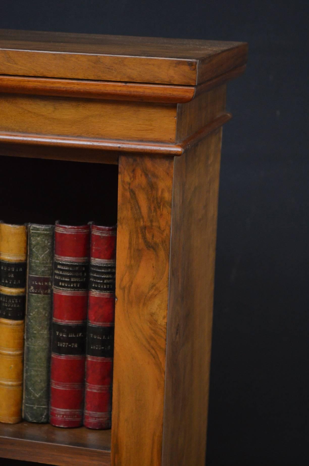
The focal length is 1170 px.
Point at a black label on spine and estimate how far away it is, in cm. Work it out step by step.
Position in the image: (71, 275)
Endpoints: (53, 273), (87, 279)
Span in pixels = √((87 - 53)² + (279 - 273)²) = 35 px
Physical span ≈ 3.8 cm
Distance from the camera = focal length · physical span / span in pixels = 1170 · 3.8 / 35 = 127.0 cm
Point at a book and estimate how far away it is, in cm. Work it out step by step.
Position in the image: (100, 328)
Endpoints: (97, 427), (103, 227)
Span in pixels = √((103 - 97)² + (427 - 227)²) = 200 px
Physical span ≈ 22.1 cm
Distance from the camera = focal length · physical span / span in pixels = 1170 · 22.1 / 200 = 129.3 cm
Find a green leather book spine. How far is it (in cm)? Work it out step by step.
Position in the image: (37, 323)
Endpoints: (35, 420), (40, 225)
Span in pixels = √((40 - 35)² + (420 - 225)²) = 195 px
Physical span ≈ 22.0 cm
Distance from the camera = focal length · physical span / span in pixels = 1170 · 22.0 / 195 = 132.0 cm
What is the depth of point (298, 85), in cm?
173.8
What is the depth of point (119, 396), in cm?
122.4
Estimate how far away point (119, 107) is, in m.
1.152
